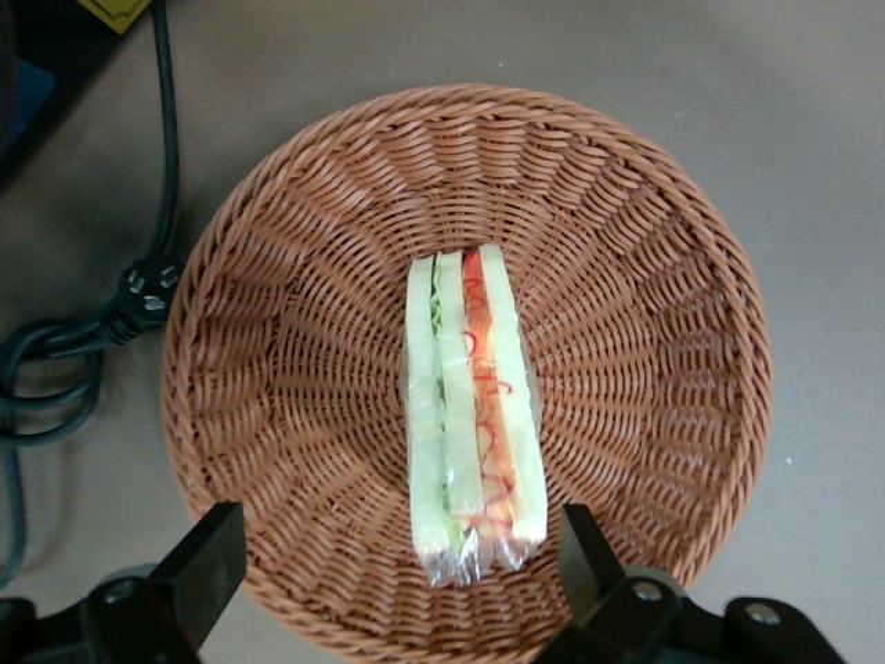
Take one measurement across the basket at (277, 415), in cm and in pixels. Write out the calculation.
True size ~ 29.0 cm
Edge pixels: (163, 374), (770, 374)
Size in pixels = 770 - 163 = 607 px
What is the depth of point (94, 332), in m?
0.29
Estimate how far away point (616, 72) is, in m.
0.30
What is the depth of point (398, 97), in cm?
24.3
